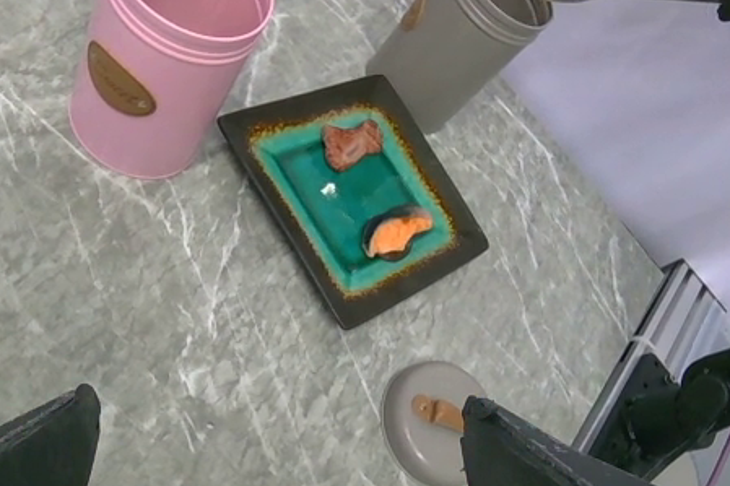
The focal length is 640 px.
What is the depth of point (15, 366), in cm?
40.9
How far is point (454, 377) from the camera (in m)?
0.547
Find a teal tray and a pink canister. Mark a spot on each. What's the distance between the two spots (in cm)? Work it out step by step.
Teal tray: pixel (322, 205), depth ≈ 56.1 cm
Pink canister: pixel (184, 4), depth ≈ 45.5 cm
Gap across the image ≈ 16.2 cm
Depth gap = 56.1 − 45.5 = 10.6 cm
Total distance = √(gap across the image² + depth gap²) = √(16.2² + 10.6²) = 19.4 cm
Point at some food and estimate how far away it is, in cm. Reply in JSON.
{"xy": [347, 145], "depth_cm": 58.8}
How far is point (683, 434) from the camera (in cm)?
59.3
